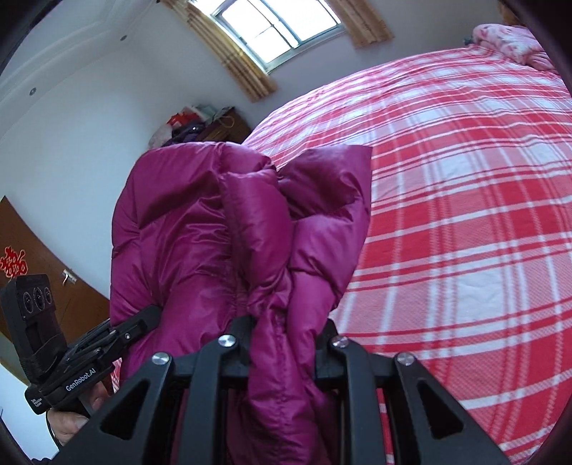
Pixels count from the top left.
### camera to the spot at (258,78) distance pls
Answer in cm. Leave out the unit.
163.5

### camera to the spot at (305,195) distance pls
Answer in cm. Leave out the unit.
13.4

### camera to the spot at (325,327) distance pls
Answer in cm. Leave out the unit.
8.9

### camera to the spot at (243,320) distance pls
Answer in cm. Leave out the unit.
9.3

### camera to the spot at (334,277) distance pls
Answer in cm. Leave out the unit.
10.3

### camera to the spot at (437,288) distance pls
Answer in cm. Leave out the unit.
14.9

